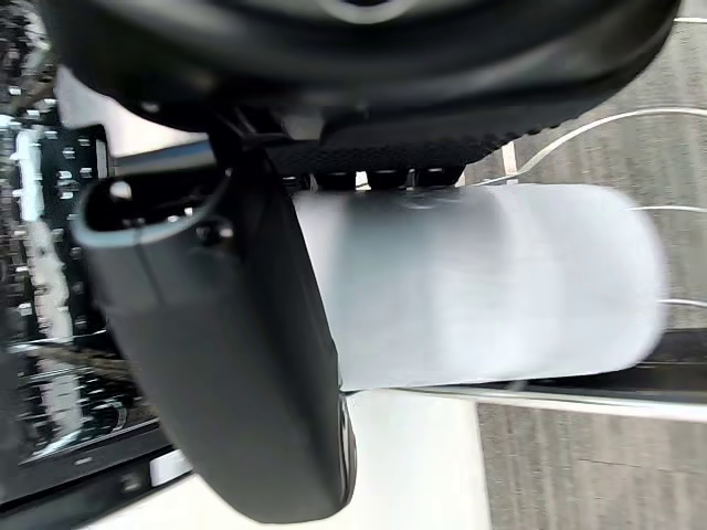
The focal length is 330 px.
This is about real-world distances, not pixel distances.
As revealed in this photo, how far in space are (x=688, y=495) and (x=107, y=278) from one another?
0.716 metres

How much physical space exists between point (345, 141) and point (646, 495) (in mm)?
695

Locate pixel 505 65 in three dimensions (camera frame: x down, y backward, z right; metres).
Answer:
(-0.026, -0.043, 0.018)

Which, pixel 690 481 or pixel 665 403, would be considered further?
pixel 690 481

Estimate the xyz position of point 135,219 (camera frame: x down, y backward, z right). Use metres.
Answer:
(-0.007, -0.048, -0.032)

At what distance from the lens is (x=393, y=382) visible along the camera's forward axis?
0.323 feet

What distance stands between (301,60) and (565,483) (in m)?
0.712

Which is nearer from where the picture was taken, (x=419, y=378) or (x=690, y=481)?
(x=419, y=378)

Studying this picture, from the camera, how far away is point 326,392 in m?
0.072

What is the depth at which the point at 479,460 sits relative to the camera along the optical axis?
1.952ft

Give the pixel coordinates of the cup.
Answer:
[475,282]

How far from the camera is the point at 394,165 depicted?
0.290ft

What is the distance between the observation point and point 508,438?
1.932 feet

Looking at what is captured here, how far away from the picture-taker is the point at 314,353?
0.215 feet

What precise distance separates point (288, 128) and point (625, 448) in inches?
26.35

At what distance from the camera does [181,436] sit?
2.37 inches

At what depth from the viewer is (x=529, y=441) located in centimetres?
57.0
